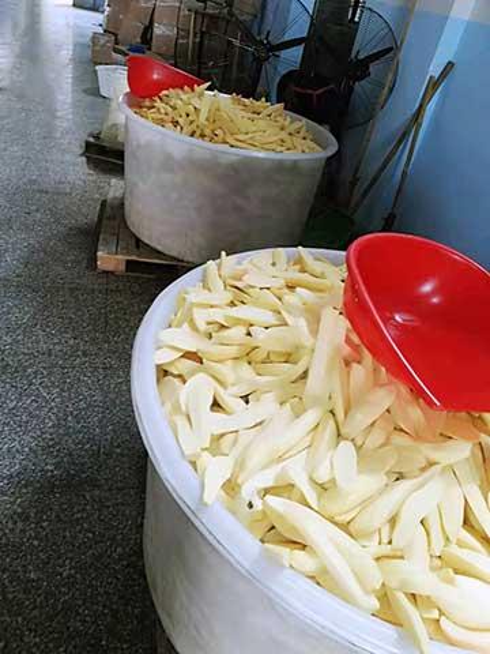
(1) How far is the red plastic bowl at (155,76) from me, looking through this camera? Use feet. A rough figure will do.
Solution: 13 ft.
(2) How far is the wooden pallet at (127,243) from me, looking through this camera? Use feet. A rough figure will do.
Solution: 12 ft.
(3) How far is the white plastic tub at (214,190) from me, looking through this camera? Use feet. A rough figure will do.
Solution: 11 ft.
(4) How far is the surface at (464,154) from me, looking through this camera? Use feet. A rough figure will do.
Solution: 12 ft.
